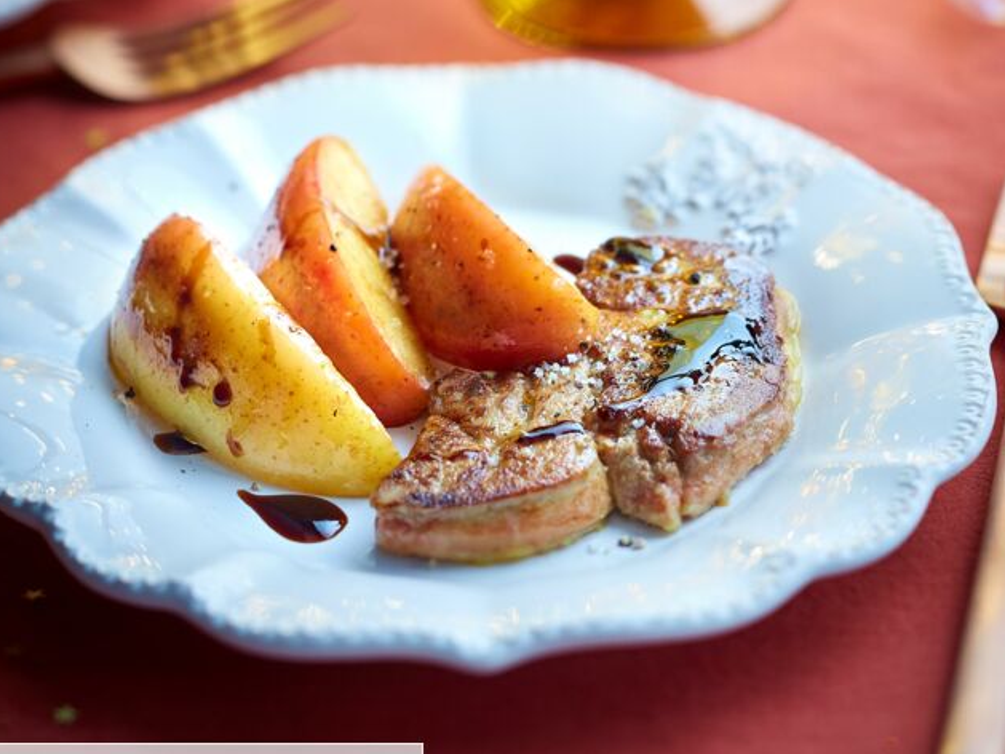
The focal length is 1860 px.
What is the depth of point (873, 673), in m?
0.358
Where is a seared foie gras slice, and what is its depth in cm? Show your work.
Pixel: (627, 401)
Opposite edges: (381, 545), (790, 305)
Size in pixels = sqrt((790 - 381)^2 + (545 - 305)^2) = 474 px
True size ≈ 9.8 cm
Distance = focal length * true size / size in pixels = 1860 * 9.8 / 474 = 38.5 cm
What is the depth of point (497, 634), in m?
0.344
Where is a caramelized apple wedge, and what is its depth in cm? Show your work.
Pixel: (240, 369)
Opposite edges: (131, 270), (371, 491)
Size in pixels = sqrt((371 - 131)^2 + (491 - 270)^2) = 326 px
True size ≈ 6.9 cm
Distance = focal length * true size / size in pixels = 1860 * 6.9 / 326 = 39.4 cm
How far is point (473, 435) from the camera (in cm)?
38.6
